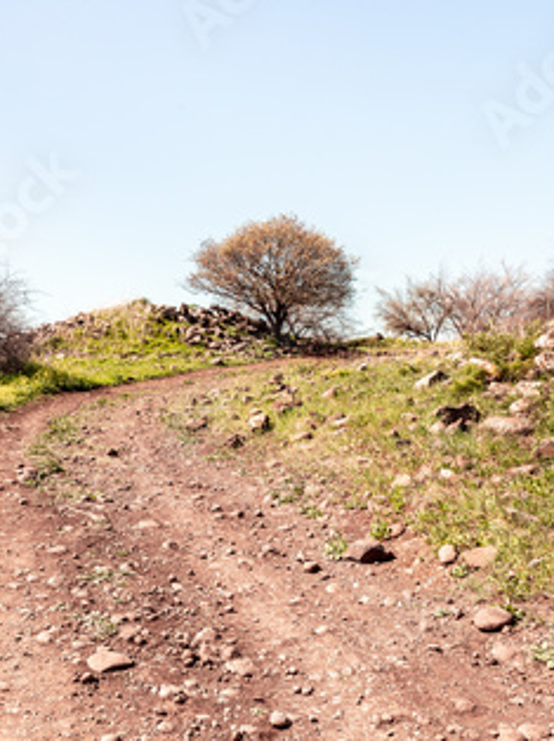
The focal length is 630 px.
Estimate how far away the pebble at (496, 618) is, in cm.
513.3
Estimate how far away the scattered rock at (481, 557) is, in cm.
598.6
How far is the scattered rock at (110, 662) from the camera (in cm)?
485.5
